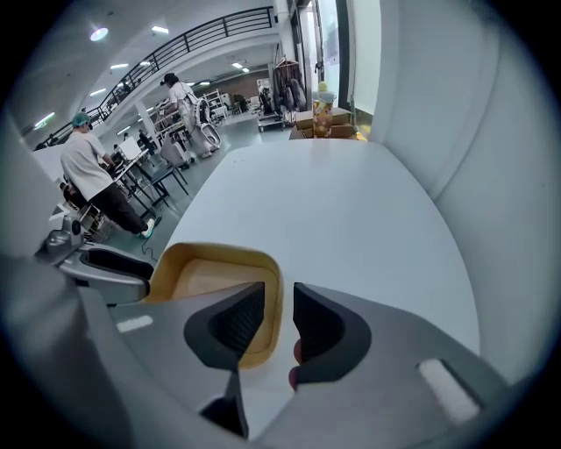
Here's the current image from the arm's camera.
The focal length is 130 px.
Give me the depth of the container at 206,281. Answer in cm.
I'd estimate 15.3 centimeters.

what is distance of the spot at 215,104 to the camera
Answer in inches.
The camera is 137.7 inches from the spot at 215,104.

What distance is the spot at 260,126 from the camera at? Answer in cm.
Approximately 276.6 centimeters.

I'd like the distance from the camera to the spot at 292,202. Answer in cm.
It's about 25.4 centimeters away.

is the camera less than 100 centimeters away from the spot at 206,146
no

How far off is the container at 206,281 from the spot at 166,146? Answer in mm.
It comes to 2002 millimeters.

